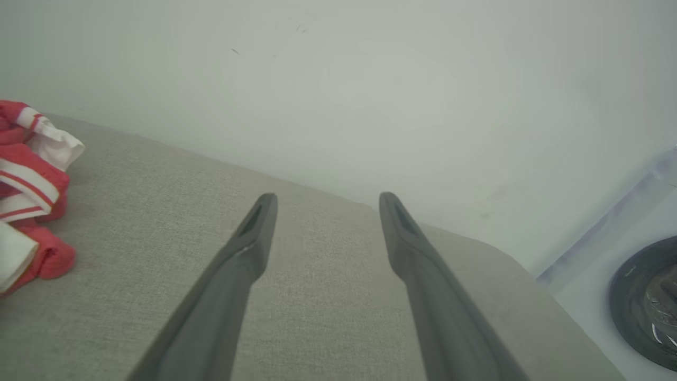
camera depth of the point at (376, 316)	291 mm
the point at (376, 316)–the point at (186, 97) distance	552 mm
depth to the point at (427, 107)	640 mm
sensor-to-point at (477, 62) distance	608 mm
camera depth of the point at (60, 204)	221 mm
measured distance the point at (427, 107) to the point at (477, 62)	156 mm
